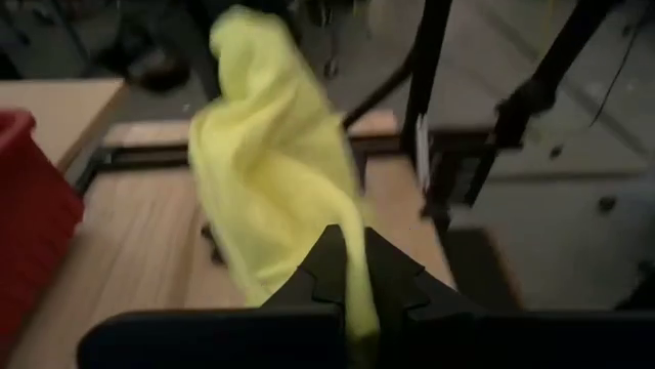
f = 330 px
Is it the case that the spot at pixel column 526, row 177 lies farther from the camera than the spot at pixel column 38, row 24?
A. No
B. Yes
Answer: A.
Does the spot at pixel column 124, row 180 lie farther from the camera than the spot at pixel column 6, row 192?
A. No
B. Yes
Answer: B.
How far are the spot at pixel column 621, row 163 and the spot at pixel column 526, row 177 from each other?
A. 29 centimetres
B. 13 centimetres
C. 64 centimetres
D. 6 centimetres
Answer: C.
